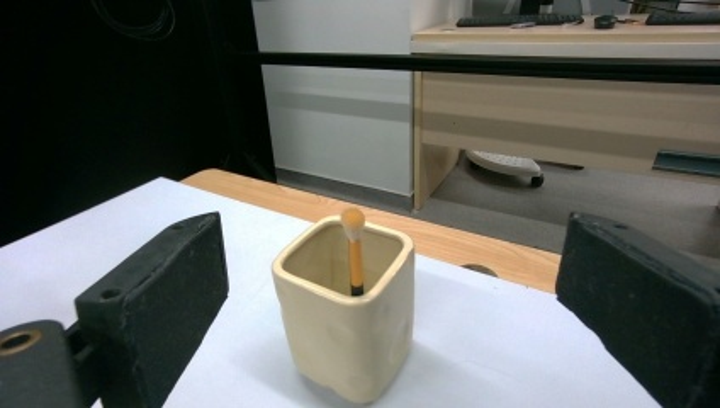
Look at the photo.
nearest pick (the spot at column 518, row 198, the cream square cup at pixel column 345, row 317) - The cream square cup at pixel column 345, row 317
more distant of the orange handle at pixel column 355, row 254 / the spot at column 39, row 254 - The spot at column 39, row 254
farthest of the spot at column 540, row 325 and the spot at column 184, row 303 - The spot at column 540, row 325
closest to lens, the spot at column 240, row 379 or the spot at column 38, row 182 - The spot at column 240, row 379
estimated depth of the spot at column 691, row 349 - 5.7 centimeters
